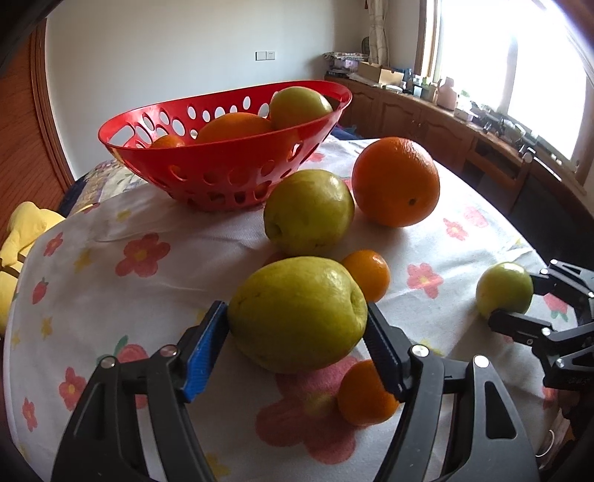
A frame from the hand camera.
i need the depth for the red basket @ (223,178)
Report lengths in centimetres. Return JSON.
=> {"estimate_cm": 14.3}
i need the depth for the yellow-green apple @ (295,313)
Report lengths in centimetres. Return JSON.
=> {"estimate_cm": 8.3}
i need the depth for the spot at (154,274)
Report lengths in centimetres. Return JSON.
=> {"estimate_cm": 15.5}
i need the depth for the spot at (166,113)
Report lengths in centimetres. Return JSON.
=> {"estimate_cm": 22.4}
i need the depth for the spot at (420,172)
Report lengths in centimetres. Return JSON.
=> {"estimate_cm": 14.6}
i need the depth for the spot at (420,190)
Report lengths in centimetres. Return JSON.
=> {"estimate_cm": 14.8}
